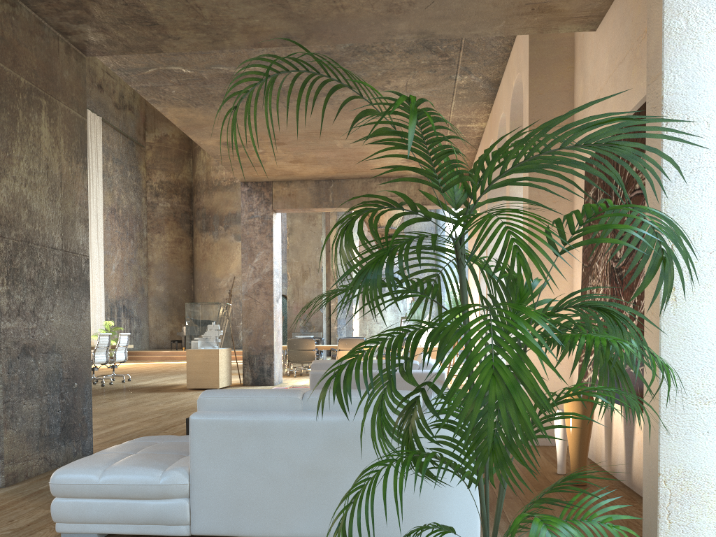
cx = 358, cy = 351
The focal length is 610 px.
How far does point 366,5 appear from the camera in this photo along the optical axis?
4.25 metres

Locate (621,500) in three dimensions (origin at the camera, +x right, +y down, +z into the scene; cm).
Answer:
(156, 88, 363)

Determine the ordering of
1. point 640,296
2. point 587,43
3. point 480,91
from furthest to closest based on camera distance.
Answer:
point 480,91
point 587,43
point 640,296

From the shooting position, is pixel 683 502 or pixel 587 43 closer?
pixel 683 502

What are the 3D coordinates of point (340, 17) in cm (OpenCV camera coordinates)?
(-13, -240, 440)

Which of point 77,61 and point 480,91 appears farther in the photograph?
point 480,91

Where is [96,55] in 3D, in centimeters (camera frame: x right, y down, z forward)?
(-212, -240, 499)

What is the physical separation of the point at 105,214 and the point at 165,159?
5.05 meters

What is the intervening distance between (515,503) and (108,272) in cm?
2186

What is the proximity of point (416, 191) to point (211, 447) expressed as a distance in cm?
924

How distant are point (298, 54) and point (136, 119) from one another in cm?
2141

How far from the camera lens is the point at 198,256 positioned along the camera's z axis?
86.3ft

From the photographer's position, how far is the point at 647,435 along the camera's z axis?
259 cm

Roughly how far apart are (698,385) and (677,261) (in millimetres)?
784

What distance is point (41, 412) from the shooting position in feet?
14.5

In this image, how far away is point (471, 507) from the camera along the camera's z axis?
9.10 feet

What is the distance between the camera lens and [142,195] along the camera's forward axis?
25433 millimetres

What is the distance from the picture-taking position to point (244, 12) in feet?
14.2

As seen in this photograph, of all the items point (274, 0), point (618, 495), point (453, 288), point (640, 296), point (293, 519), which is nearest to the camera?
point (453, 288)

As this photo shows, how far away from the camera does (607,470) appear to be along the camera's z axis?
438 centimetres

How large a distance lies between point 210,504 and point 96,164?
71.2 ft

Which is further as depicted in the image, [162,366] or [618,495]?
[162,366]

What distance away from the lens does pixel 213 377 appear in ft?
35.5
